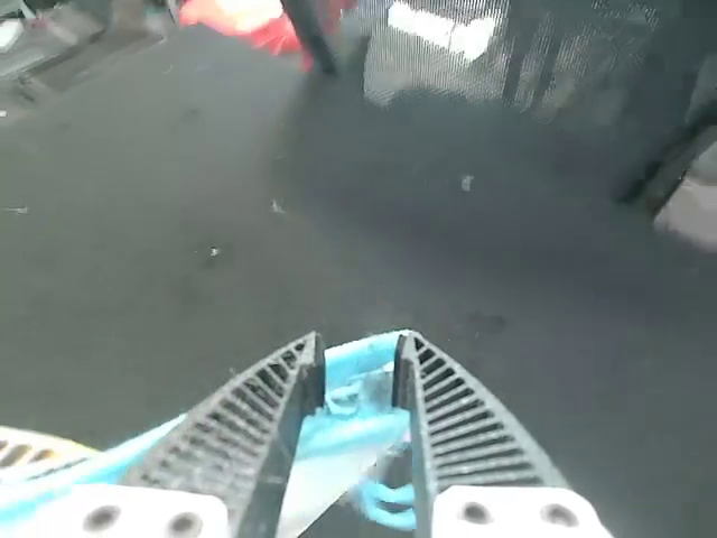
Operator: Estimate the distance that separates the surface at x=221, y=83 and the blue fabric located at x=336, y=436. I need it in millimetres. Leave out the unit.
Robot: 506
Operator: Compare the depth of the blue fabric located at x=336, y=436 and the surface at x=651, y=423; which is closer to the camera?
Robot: blue fabric located at x=336, y=436
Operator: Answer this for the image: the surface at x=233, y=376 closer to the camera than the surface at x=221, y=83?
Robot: yes
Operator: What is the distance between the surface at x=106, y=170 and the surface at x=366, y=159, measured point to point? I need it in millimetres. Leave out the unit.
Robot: 253
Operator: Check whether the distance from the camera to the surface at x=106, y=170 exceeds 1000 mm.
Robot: no
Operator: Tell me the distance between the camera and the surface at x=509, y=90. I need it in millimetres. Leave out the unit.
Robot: 491
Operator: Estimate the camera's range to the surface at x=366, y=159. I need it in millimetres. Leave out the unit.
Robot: 479
